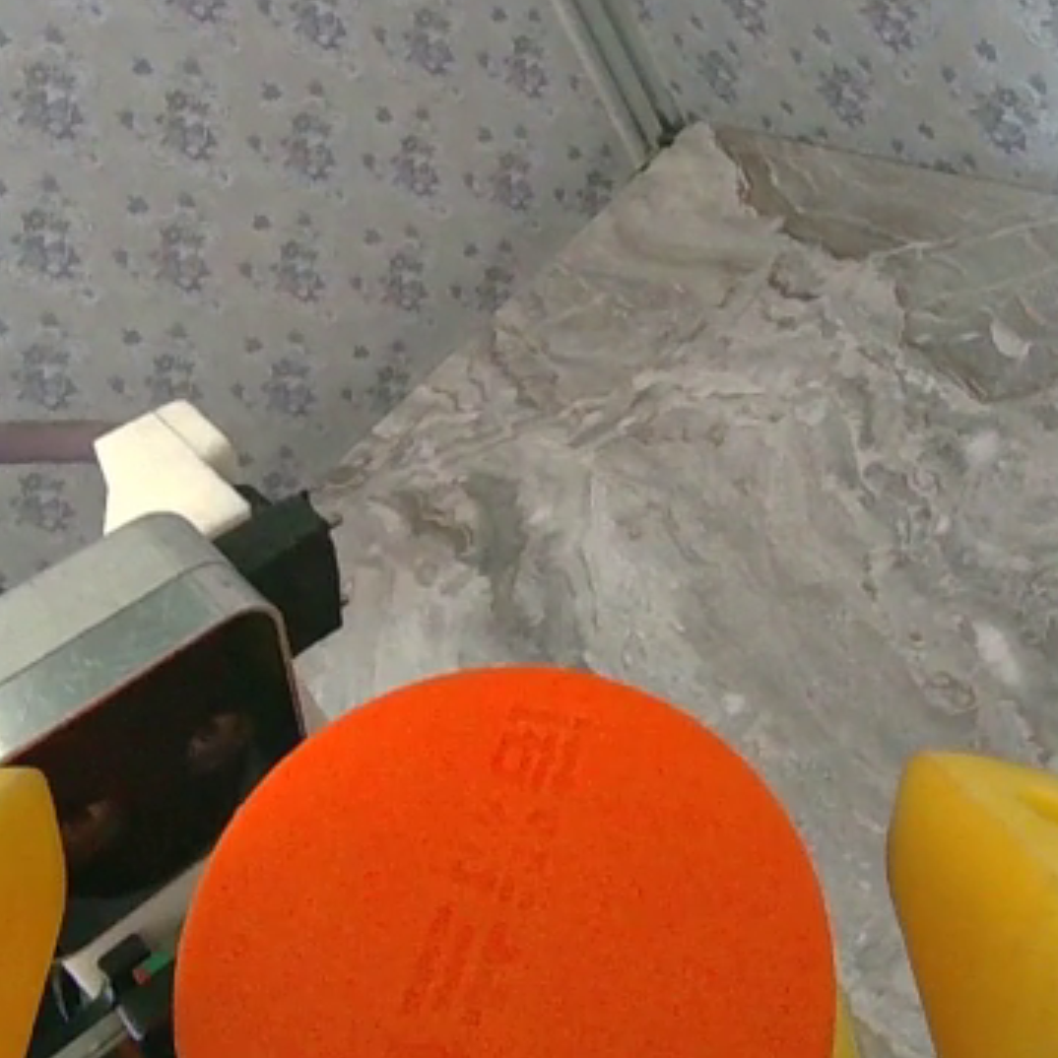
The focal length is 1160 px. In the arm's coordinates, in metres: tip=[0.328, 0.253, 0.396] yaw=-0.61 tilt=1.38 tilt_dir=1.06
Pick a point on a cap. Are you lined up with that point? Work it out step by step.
Cap: pixel (503, 882)
Spot straight below the gripper: (475, 816)
Offset right in the picture ≈ 0.003 m
Offset up in the picture ≈ -0.006 m
Picture right, in the arm's axes = (cos(yaw), sin(yaw)) = (cos(-0.61), sin(-0.61)) = (0.820, -0.573)
Picture up, in the arm's axes = (-sin(yaw), cos(yaw)) = (0.573, 0.820)
Move = offset right × picture right + offset up × picture up = 0.003 × (0.820, -0.573) + (-0.006) × (0.573, 0.820) = (-0.001, -0.007) m
Goal = tip + move = (0.328, 0.253) + (-0.001, -0.007) = (0.327, 0.246) m
Distance to move = √((-0.001)² + (-0.007)²) = 0.007 m
Lined up (within 0.02 m)? 0.007 < 0.02, so yes
